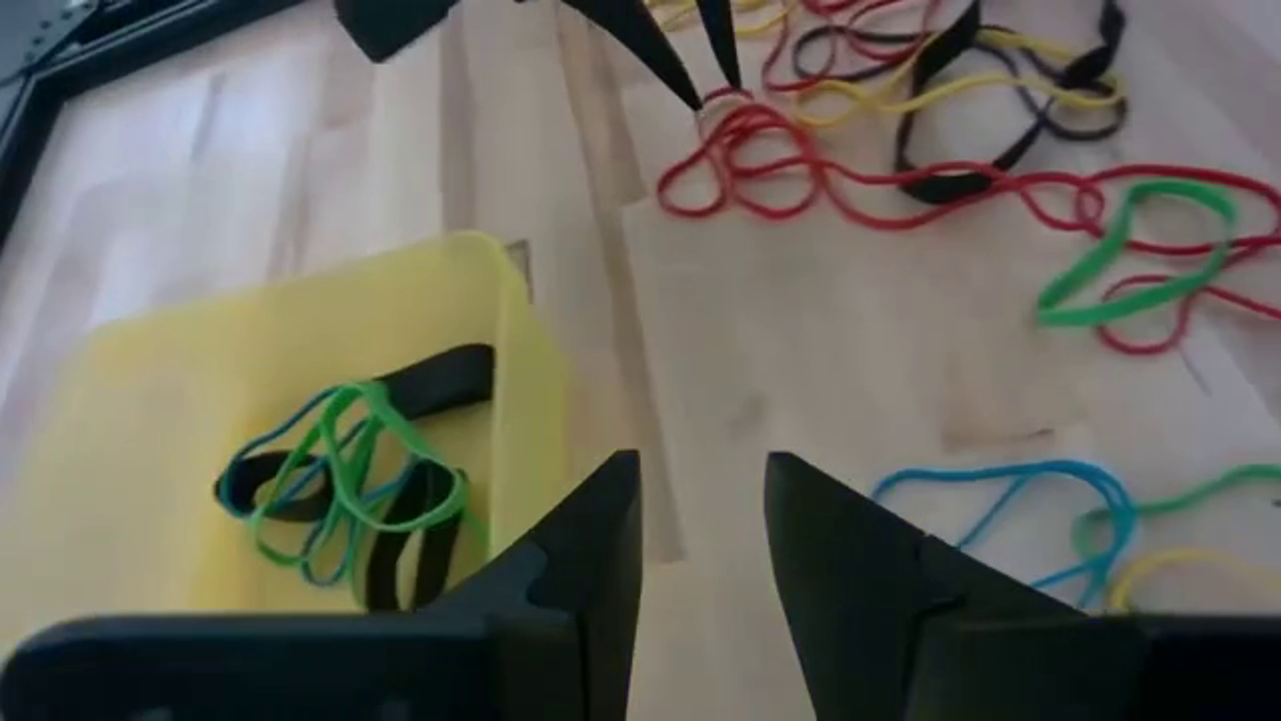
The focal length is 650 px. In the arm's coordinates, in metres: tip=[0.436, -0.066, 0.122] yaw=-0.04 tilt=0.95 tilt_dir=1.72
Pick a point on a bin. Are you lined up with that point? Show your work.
Bin: at (243, 381)
Where the gripper would land if lowered straight down: (771, 613)
Error right in the picture ≈ -0.210 m
Error up in the picture ≈ 0.100 m
Picture right, in the arm's axes = (cos(yaw), sin(yaw)) = (cos(-0.04), sin(-0.04)) = (0.999, -0.040)
Picture up, in the arm's axes = (-sin(yaw), cos(yaw)) = (0.040, 0.999)
Move = error right · picture right + error up · picture up = -0.210 · (0.999, -0.040) + 0.100 · (0.040, 0.999) = (-0.206, 0.108) m
Target = tip + move = (0.436, -0.066) + (-0.206, 0.108) = (0.230, 0.042) m
Length of the move = √((-0.206)² + 0.108²) = 0.233 m
Lined up (within 0.02 m)? 0.233 ≥ 0.02, so no
